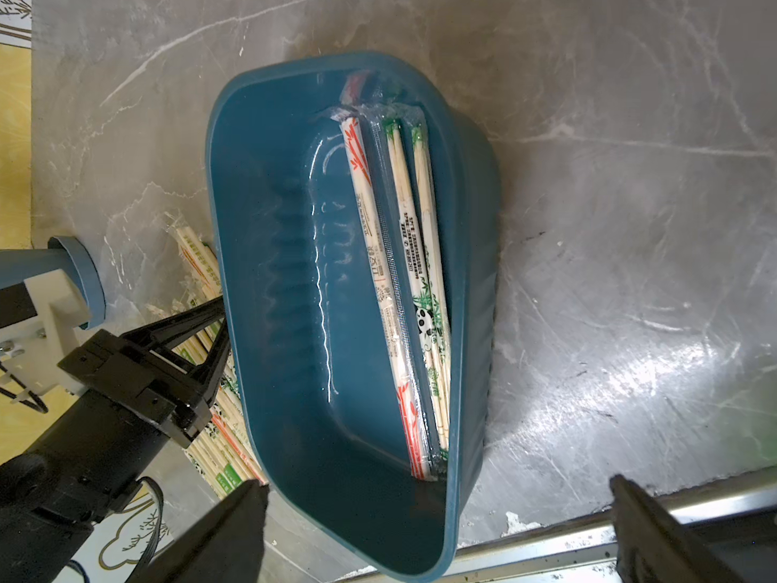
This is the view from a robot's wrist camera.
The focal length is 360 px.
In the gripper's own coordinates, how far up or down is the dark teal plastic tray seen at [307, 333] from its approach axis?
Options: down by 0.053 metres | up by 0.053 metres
down by 0.053 metres
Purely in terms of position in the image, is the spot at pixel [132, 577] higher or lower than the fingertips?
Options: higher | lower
lower
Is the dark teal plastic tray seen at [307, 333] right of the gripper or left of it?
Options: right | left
left
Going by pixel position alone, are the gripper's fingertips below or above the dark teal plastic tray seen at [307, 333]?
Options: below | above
below
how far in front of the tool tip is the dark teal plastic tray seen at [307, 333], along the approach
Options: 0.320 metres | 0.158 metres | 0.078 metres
0.158 metres
